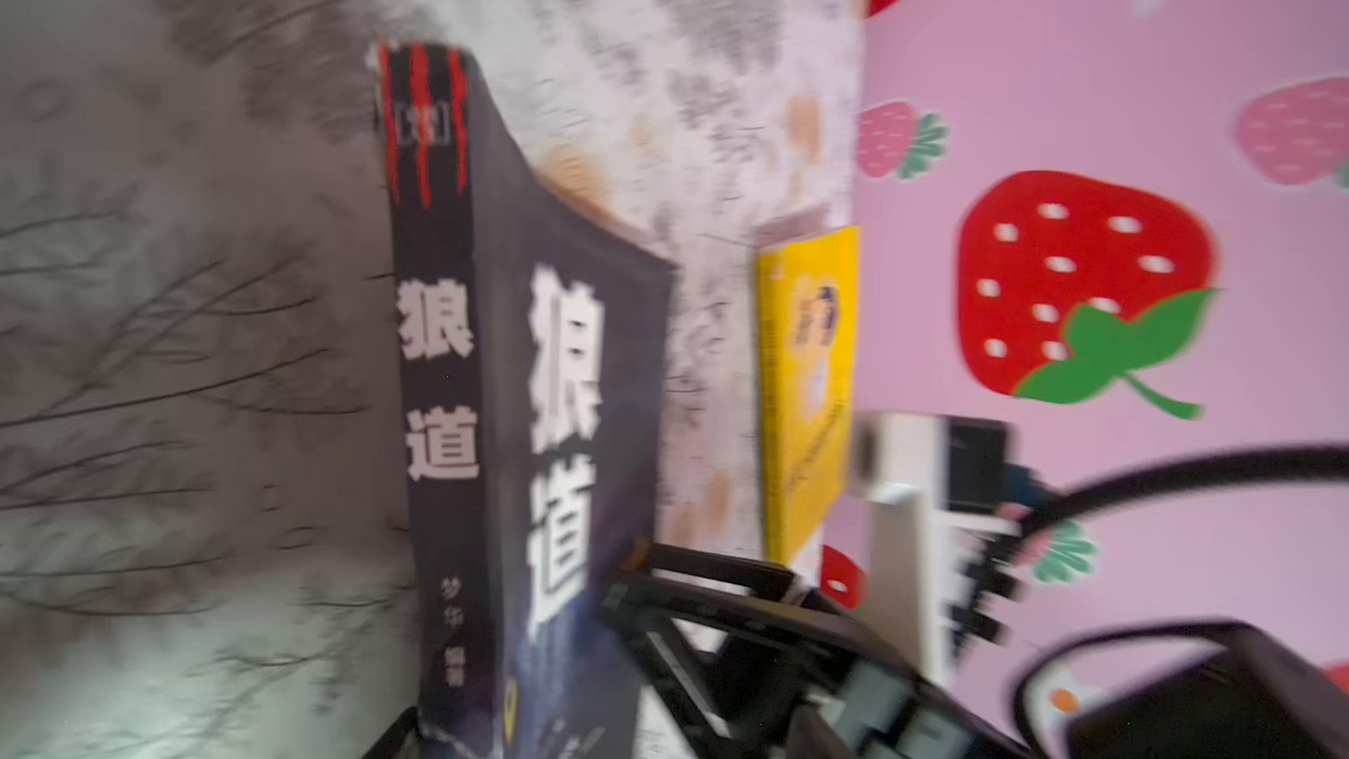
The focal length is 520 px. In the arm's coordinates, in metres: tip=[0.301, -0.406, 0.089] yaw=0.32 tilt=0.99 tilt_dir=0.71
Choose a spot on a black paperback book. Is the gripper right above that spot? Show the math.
Black paperback book: at (533, 305)
Going straight down, the gripper lands at: (391, 614)
Offset right in the image ≈ 0.007 m
Offset up in the image ≈ 0.071 m
Image right, in the arm's axes = (cos(yaw), sin(yaw)) = (cos(0.32), sin(0.32)) = (0.949, 0.315)
Image up, in the arm's axes = (-sin(yaw), cos(yaw)) = (-0.315, 0.949)
Move = offset right × image right + offset up × image up = 0.007 × (0.949, 0.315) + 0.071 × (-0.315, 0.949) = (-0.016, 0.070) m
Target = tip + move = (0.301, -0.406) + (-0.016, 0.070) = (0.285, -0.336) m
Distance to move = √((-0.016)² + 0.070²) = 0.072 m
Lined up (within 0.02 m)? 0.072 ≥ 0.02, so no
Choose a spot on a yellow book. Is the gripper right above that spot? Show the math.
Yellow book: at (808, 272)
Going straight down, the gripper lands at: (391, 614)
Offset right in the image ≈ 0.264 m
Offset up in the image ≈ 0.105 m
Image right, in the arm's axes = (cos(yaw), sin(yaw)) = (cos(0.32), sin(0.32)) = (0.949, 0.315)
Image up, in the arm's axes = (-sin(yaw), cos(yaw)) = (-0.315, 0.949)
Move = offset right × image right + offset up × image up = 0.264 × (0.949, 0.315) + 0.105 × (-0.315, 0.949) = (0.217, 0.183) m
Target = tip + move = (0.301, -0.406) + (0.217, 0.183) = (0.518, -0.223) m
Distance to move = √(0.217² + 0.183²) = 0.284 m
Lined up (within 0.02 m)? 0.284 ≥ 0.02, so no
